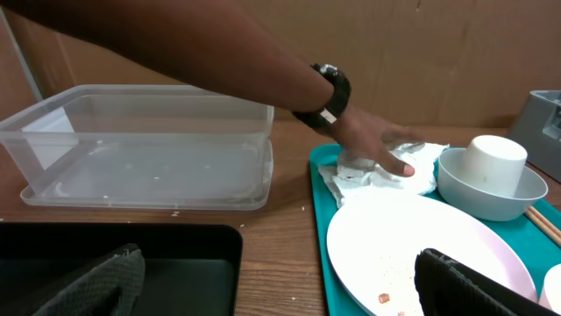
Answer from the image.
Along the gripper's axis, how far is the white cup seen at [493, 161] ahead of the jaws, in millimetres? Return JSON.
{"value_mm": 222}

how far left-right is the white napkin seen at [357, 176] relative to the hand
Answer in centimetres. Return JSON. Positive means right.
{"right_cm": 9.9}

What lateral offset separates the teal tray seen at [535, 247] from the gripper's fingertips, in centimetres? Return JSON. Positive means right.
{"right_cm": 28.6}

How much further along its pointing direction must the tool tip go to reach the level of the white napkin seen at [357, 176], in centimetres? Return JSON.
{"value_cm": 25.3}

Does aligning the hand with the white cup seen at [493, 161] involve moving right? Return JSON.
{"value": true}

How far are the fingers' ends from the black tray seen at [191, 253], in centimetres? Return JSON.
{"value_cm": 22.6}

